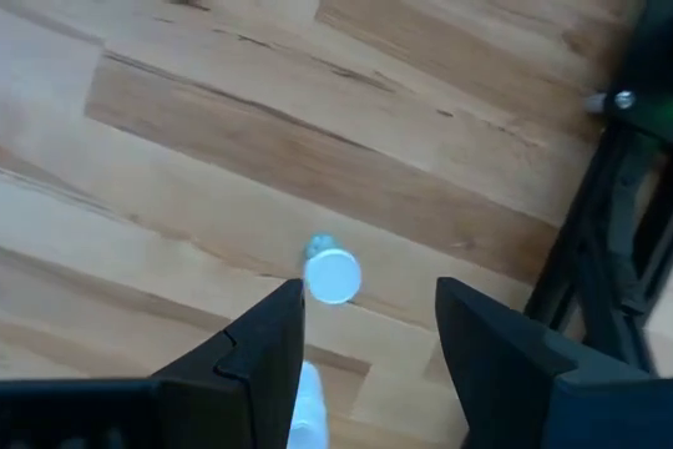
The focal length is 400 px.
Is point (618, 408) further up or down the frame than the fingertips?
In the frame, point (618, 408) appears further down.
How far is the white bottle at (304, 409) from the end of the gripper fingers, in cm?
Right now, the white bottle at (304, 409) is 13.6 centimetres from the gripper tips.
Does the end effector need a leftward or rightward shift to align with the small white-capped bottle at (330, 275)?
The small white-capped bottle at (330, 275) lies to the gripper's left.
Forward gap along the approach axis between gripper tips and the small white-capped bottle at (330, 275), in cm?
Depth-wise, along the approach, the small white-capped bottle at (330, 275) lies in front of the fingers by 8.0 centimetres.
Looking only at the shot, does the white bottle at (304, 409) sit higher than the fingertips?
No.
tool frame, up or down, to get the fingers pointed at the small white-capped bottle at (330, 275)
In the tool frame, the vertical direction toward the small white-capped bottle at (330, 275) is down.
